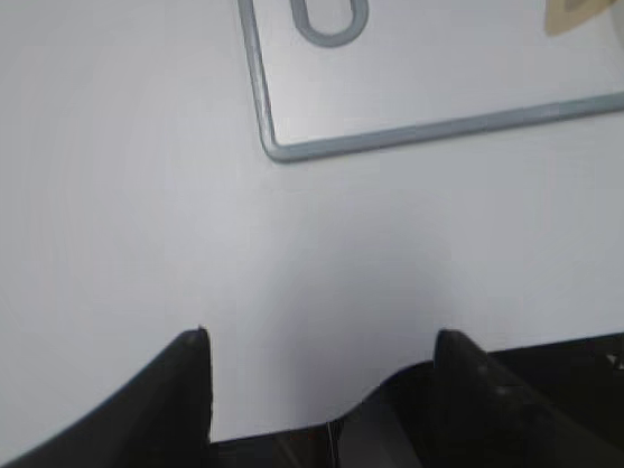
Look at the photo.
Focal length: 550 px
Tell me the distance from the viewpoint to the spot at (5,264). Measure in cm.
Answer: About 29.9 cm.
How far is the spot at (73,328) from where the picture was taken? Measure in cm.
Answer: It's roughly 29.9 cm from the lens.
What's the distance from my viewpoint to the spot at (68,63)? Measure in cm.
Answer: Estimated at 30.1 cm.
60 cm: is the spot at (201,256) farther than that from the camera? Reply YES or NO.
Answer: NO.
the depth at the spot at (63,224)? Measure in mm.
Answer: Depth: 300 mm.
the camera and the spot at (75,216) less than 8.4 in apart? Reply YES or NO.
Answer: NO.
